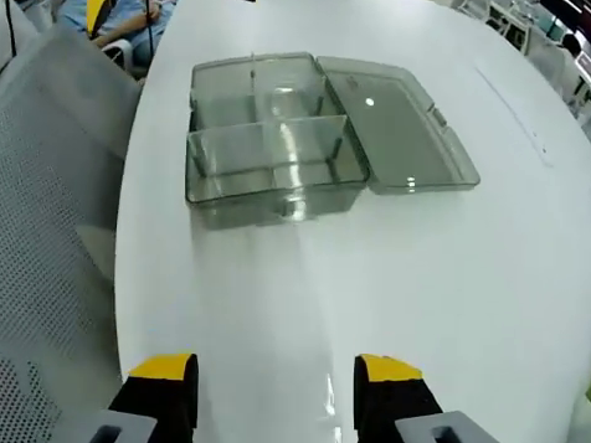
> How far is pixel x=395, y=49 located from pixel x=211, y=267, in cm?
41.5 centimetres
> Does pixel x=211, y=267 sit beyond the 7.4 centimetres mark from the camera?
Yes
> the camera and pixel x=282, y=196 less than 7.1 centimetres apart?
No
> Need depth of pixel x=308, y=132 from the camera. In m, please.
0.183 metres
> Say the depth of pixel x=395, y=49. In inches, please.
13.2 inches
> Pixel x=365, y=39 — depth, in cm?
34.0 centimetres
